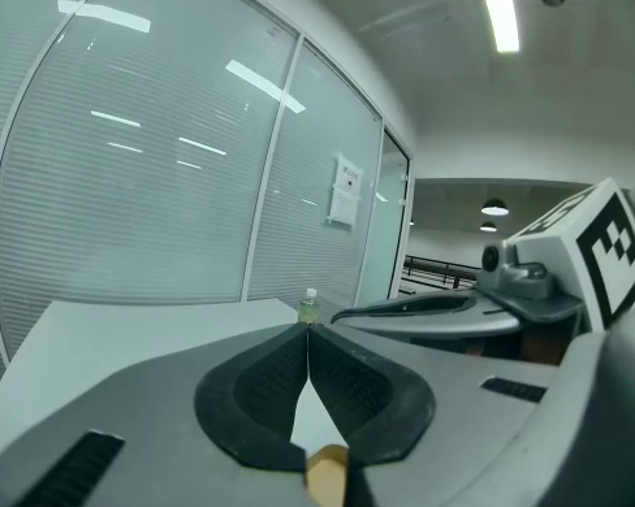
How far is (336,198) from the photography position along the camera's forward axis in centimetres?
129.0

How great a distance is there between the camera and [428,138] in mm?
2265

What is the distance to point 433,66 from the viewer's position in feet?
5.922

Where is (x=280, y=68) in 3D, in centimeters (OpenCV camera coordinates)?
(-18.4, -99.7, 77.7)

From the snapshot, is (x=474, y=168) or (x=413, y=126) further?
(x=413, y=126)

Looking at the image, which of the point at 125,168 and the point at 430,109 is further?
the point at 430,109

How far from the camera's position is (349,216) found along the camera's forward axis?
4.709 ft

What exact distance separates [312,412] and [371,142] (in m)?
1.798

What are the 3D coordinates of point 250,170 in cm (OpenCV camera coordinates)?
(-30.6, -37.8, 81.6)

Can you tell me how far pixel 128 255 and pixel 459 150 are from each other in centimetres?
317.7

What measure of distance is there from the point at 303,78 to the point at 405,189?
1.873 meters

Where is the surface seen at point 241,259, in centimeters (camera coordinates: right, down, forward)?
(-35.3, 3.2, 87.4)

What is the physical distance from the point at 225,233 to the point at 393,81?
8.031 ft

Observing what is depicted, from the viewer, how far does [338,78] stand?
1104 millimetres

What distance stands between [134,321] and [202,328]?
228 mm

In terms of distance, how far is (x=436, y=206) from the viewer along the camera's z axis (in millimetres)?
5722

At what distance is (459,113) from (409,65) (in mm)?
960

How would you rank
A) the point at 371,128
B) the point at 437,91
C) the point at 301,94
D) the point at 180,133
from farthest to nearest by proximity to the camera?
the point at 437,91 → the point at 371,128 → the point at 301,94 → the point at 180,133

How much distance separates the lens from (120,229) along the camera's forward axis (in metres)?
0.486

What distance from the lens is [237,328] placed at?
0.665 meters

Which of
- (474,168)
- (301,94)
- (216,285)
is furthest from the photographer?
(474,168)

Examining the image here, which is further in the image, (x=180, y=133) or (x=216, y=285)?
(x=216, y=285)

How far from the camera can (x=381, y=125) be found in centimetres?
158.8
